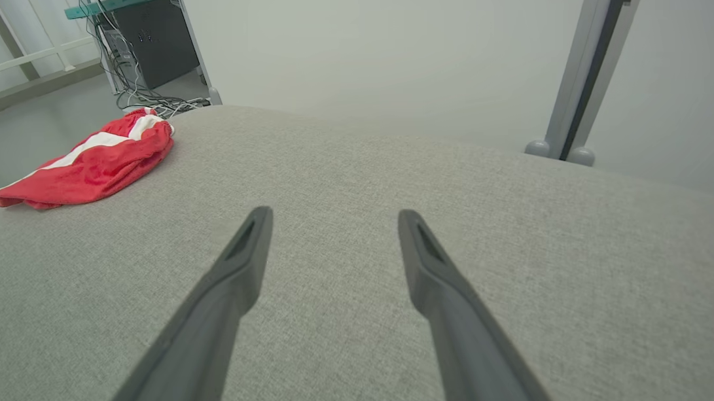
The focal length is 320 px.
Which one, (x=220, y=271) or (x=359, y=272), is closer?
(x=220, y=271)

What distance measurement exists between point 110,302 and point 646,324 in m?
0.358

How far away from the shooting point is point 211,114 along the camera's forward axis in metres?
0.546

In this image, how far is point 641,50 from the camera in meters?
0.462

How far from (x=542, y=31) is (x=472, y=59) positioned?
0.114 metres

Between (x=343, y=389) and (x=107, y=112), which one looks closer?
(x=343, y=389)

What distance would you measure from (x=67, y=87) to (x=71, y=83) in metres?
0.051

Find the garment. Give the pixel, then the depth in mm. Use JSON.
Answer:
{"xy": [90, 160], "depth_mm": 354}

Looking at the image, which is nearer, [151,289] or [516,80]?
[151,289]

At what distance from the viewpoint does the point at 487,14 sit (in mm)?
533

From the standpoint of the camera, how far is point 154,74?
194.5 centimetres

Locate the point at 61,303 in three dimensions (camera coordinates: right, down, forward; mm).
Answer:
(-237, 82, 236)

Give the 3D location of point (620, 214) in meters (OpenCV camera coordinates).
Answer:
(0.214, 0.012, 0.268)

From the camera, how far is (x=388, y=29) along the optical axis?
2.077ft

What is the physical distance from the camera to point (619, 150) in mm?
548

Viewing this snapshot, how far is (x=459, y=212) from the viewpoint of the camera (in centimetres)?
27.4

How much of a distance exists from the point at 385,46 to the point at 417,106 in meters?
0.141

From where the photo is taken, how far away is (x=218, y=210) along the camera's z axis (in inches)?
11.80
